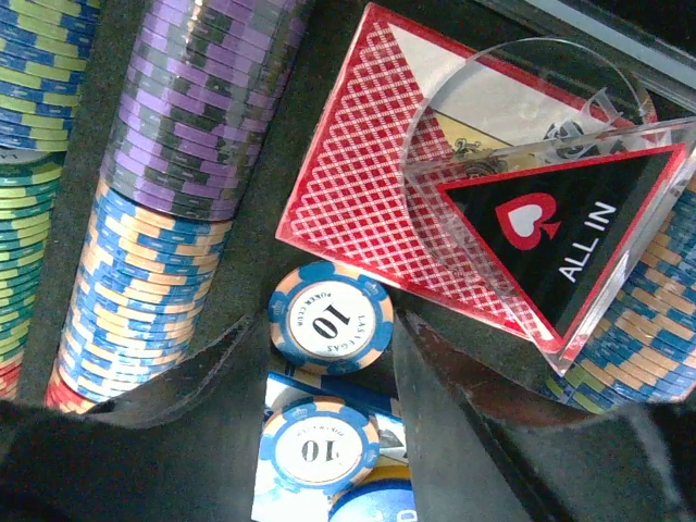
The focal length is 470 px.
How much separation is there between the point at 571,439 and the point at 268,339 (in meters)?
0.097

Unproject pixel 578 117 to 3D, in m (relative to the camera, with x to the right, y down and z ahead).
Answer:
(0.056, -0.035, 0.115)

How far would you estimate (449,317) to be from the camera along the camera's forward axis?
15.1 centimetres

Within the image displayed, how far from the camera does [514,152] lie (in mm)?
113

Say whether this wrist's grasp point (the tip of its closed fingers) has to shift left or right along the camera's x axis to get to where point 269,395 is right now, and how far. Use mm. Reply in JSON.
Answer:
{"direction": "left", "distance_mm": 20}

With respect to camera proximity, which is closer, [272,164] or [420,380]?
[420,380]

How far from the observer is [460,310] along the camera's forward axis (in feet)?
0.463

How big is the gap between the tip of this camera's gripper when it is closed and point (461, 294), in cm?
4.1

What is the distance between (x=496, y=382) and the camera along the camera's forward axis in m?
0.087

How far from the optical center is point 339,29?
0.393 feet

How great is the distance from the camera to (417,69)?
117 mm

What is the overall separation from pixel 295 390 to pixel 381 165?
0.249 ft

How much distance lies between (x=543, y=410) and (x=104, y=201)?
0.114 metres

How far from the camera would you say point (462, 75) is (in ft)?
0.374

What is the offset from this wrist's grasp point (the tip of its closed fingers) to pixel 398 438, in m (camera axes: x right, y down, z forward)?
(0.023, 0.042, 0.008)

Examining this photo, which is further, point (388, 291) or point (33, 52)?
point (388, 291)

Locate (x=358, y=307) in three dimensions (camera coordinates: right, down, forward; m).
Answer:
(0.003, 0.014, 0.143)

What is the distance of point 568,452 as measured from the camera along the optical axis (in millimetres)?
45

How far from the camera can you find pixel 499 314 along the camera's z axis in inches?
5.56

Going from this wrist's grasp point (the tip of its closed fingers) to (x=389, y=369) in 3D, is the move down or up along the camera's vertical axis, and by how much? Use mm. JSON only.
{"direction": "down", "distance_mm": 19}

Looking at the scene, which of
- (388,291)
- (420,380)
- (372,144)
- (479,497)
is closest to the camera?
(479,497)

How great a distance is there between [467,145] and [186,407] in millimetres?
89

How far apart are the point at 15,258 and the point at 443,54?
0.133 m

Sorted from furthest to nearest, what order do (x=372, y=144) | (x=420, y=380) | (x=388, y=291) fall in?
(x=388, y=291) > (x=372, y=144) > (x=420, y=380)

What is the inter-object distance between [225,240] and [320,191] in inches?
1.33

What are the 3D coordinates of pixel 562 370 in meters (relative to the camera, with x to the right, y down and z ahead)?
(0.057, 0.029, 0.125)

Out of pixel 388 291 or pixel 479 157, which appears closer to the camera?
pixel 479 157
